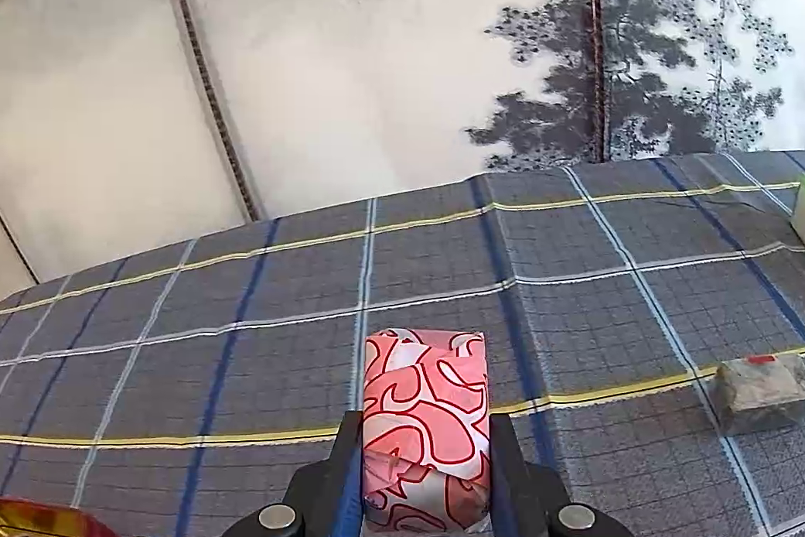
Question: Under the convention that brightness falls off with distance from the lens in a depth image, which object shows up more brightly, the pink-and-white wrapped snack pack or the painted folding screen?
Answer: the pink-and-white wrapped snack pack

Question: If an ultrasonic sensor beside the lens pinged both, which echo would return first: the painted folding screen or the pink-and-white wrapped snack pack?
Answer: the pink-and-white wrapped snack pack

